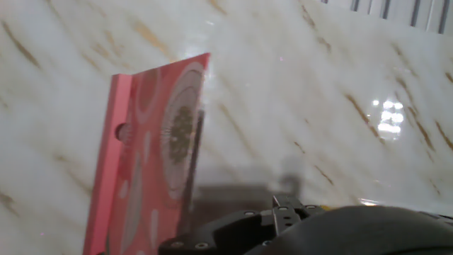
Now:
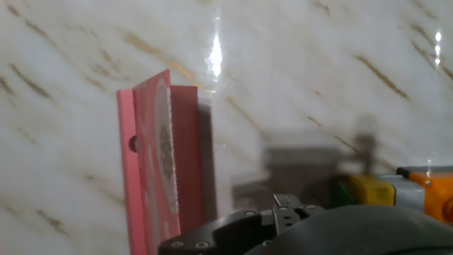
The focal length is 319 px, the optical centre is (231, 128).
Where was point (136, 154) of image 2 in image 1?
[120, 143]
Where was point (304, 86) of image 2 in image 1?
[295, 111]
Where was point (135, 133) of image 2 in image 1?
[124, 121]
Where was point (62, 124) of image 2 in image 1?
[44, 95]
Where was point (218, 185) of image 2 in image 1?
[194, 191]
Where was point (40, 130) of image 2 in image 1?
[17, 97]
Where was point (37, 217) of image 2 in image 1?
out of view
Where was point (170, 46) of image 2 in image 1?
[178, 44]
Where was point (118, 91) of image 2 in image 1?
[116, 75]
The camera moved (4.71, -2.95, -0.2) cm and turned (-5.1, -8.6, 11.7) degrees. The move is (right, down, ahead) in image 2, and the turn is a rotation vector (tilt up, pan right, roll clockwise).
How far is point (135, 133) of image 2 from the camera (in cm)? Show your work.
Match in image 1: (124, 121)
Lens distortion: small
Without the rotation = (124, 121) rotated by (5.1, 8.6, -11.7) degrees = (172, 110)
Shift in x = 172 − 135 = 37 px
Pixels from centre = 172 − 231 = -59 px
Depth = (focal length × move right − pixels from centre × move ahead) / shift = (319 × 4.71 − (-59) × (-0.2)) / 37 = (1502.49 − 11.8) / 37 = 1490.69 / 37 = 40.3 cm
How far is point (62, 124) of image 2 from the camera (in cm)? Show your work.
Match in image 1: (44, 95)
Lens distortion: small
Without the rotation = (44, 95) rotated by (5.1, 8.6, -11.7) degrees = (97, 101)
Shift in x = 97 − 62 = 35 px
Pixels from centre = 97 − 231 = -134 px
Depth = (focal length × move right − pixels from centre × move ahead) / shift = (319 × 4.71 − (-134) × (-0.2)) / 35 = (1502.49 − 26.8) / 35 = 1475.69 / 35 = 42.2 cm
